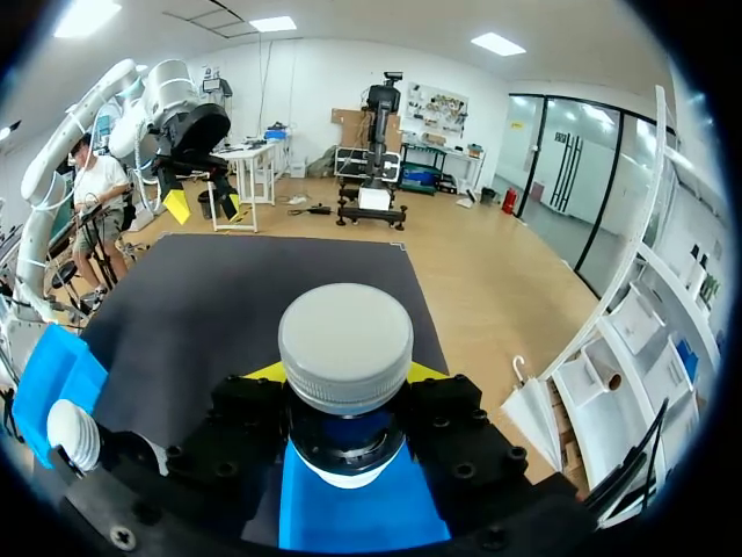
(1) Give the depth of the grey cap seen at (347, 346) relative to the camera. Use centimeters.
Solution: 6.3
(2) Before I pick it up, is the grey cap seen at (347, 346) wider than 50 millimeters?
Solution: No.
